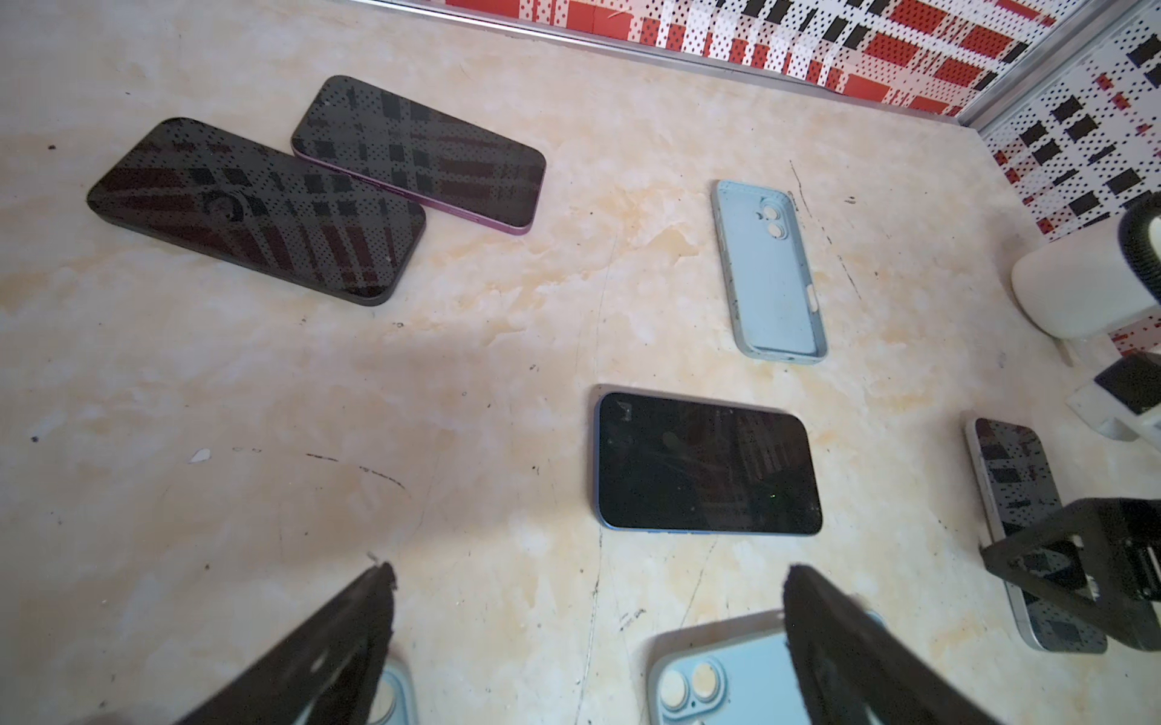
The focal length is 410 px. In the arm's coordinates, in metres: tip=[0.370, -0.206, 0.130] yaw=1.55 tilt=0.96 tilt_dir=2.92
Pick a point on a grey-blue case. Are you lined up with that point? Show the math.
Grey-blue case: at (776, 315)
Going straight down, the gripper lands at: (517, 586)
Offset right in the picture ≈ 0.183 m
Offset up in the picture ≈ 0.170 m
Picture right, in the arm's axes = (cos(yaw), sin(yaw)) = (cos(1.55), sin(1.55)) = (0.021, 1.000)
Picture up, in the arm's axes = (-sin(yaw), cos(yaw)) = (-1.000, 0.021)
Move = offset right * picture right + offset up * picture up = 0.183 * (0.021, 1.000) + 0.170 * (-1.000, 0.021) = (-0.166, 0.187) m
Target = tip + move = (0.370, -0.206) + (-0.166, 0.187) = (0.204, -0.019) m
Length of the move = sqrt((-0.166)^2 + 0.187^2) = 0.250 m
Lined up (within 0.02 m)? 0.250 >= 0.02, so no
